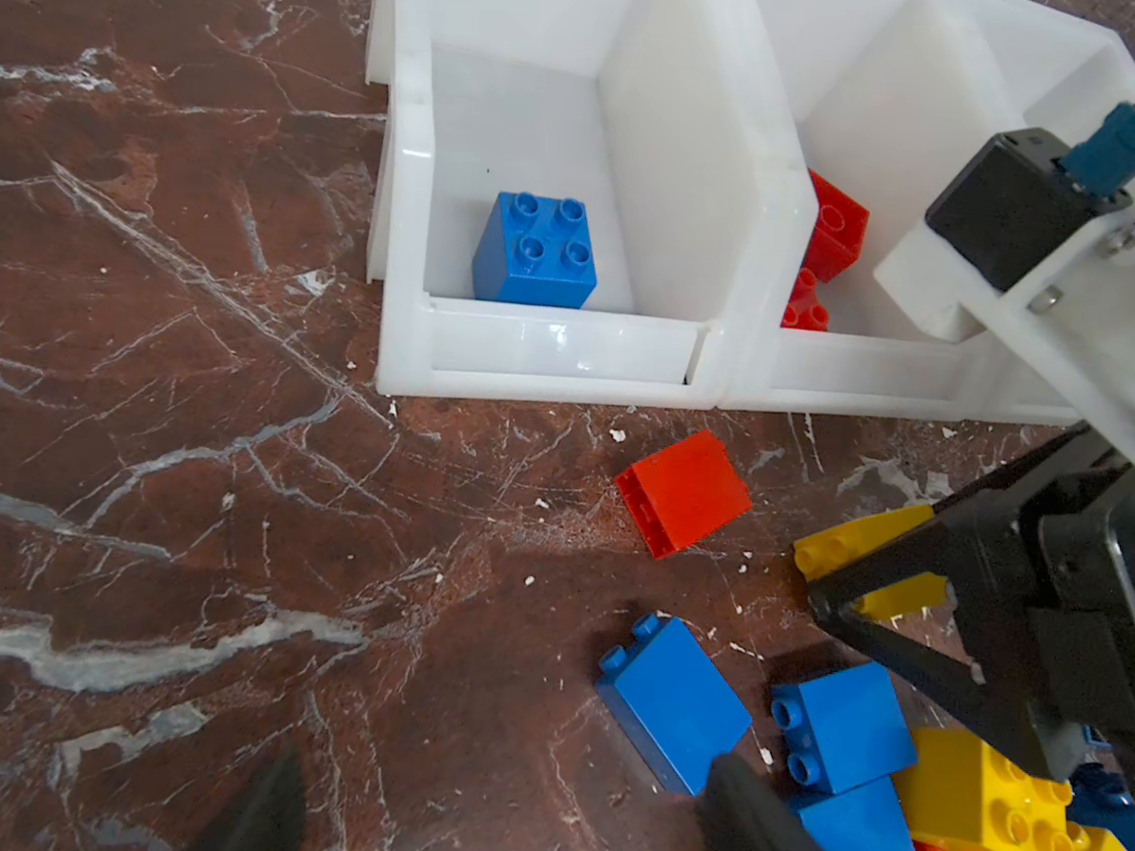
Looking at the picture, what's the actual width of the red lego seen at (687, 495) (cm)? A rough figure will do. 4 centimetres.
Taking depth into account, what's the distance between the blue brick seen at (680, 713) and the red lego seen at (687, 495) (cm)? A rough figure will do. 7 centimetres.
